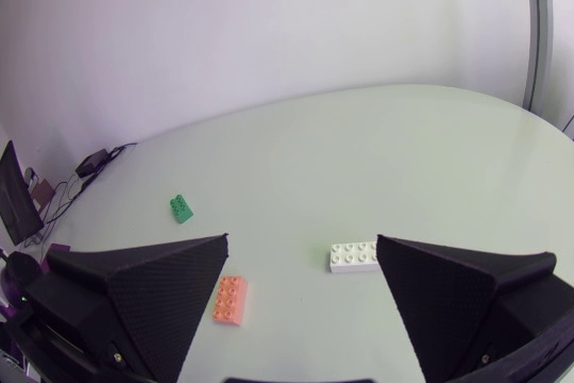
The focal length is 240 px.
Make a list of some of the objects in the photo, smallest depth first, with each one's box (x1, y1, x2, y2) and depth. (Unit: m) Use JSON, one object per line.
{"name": "orange toy brick", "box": [213, 277, 248, 326], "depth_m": 0.262}
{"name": "white toy brick", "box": [330, 242, 381, 273], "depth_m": 0.267}
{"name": "green toy brick", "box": [170, 195, 193, 223], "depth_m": 0.407}

